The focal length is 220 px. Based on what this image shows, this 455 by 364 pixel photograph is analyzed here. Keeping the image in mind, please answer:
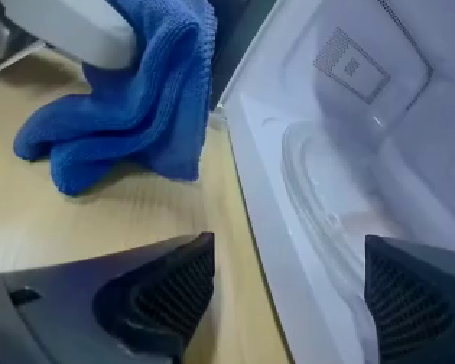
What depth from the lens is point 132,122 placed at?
4.02 inches

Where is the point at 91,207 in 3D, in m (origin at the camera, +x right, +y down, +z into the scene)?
(-0.082, 0.018, 0.130)

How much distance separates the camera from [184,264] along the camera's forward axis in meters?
0.09

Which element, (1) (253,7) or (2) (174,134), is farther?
(1) (253,7)

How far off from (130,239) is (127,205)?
0.02 m

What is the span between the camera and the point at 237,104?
0.21 metres

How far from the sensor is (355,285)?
0.332 feet

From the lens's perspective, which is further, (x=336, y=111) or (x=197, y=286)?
(x=336, y=111)

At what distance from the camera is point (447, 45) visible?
137 mm

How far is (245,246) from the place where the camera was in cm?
15.3

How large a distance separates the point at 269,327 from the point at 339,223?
0.08 meters

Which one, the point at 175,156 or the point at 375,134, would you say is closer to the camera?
the point at 175,156

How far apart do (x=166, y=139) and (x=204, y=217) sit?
0.06 meters

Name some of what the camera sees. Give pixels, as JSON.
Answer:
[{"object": "glass turntable plate", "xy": [321, 180]}]

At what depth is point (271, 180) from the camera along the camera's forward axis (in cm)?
14.6

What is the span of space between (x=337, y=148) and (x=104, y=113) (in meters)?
0.23

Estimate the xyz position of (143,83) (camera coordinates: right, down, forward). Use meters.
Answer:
(-0.038, -0.041, 0.088)

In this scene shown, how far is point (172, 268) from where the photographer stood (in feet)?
0.26
